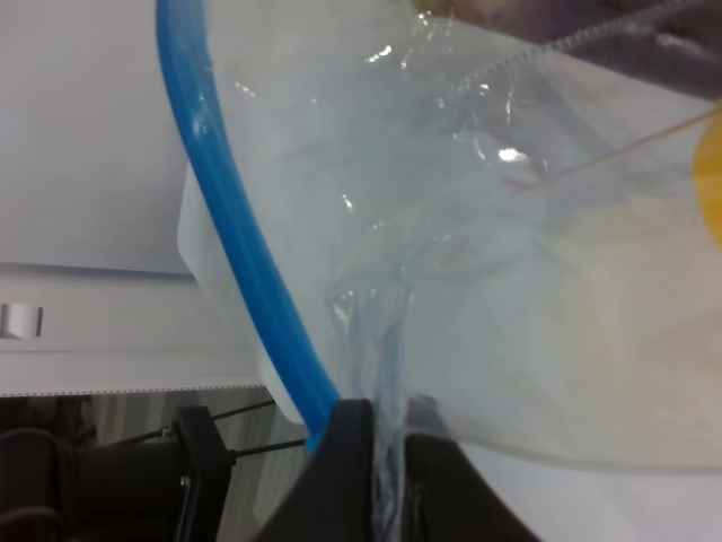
1. So how much further back is point (1, 413) than point (115, 294), then in cm?
32.0
2. So how much further back is point (7, 36) than point (509, 325), then in cm?
38.9
3. So how much further back is point (52, 195) than point (516, 316), then in cm?
54.1
4. Using depth, how far is point (509, 325) from point (115, 294) in cm?
111.5
5. Please report the distance between the lens and point (97, 64). [cm]
75.2
6. I'd like to know the distance between point (1, 413) and point (97, 64). [cm]
116.3
